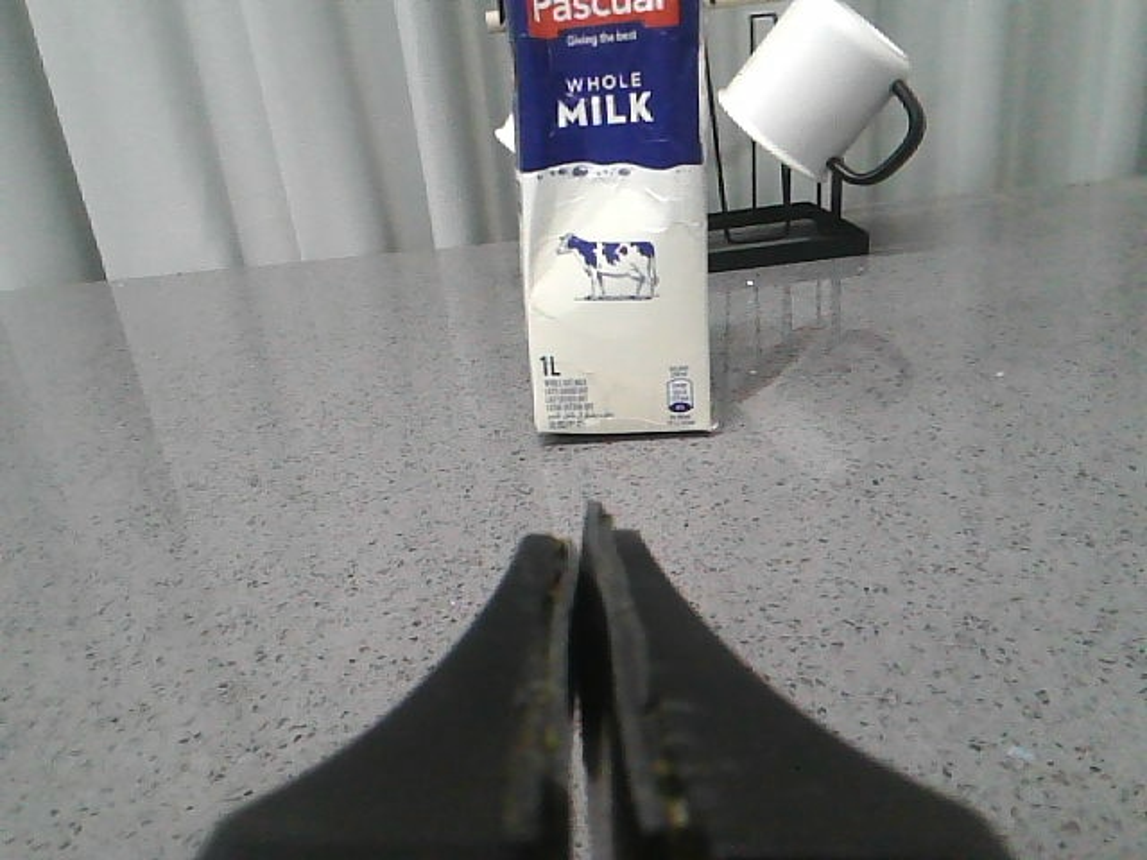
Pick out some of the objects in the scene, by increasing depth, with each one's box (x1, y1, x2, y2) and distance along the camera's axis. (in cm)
1. milk carton: [507, 0, 711, 434]; 32.5 cm
2. white mug: [719, 0, 927, 185]; 53.5 cm
3. black metal mug rack: [706, 13, 869, 272]; 67.3 cm

